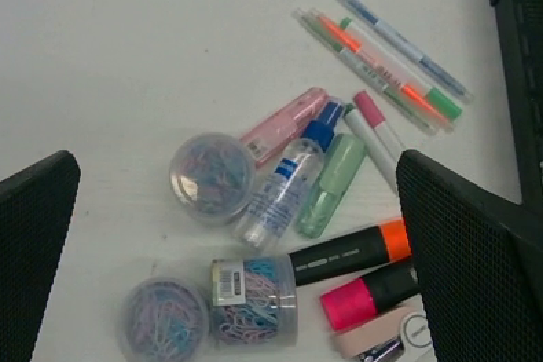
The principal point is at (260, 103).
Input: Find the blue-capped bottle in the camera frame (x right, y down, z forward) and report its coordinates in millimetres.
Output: (10, 73, 383)
